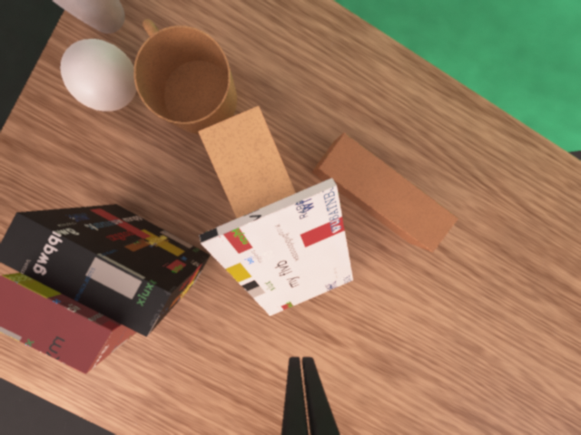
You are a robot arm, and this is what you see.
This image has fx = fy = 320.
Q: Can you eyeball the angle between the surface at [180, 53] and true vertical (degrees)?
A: Roughly 2°
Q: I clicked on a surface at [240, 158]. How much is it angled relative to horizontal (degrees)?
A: Roughly 0°
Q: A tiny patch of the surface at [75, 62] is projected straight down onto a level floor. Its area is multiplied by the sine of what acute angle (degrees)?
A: Roughly 80°
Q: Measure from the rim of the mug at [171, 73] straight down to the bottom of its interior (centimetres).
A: Roughly 6.8 cm
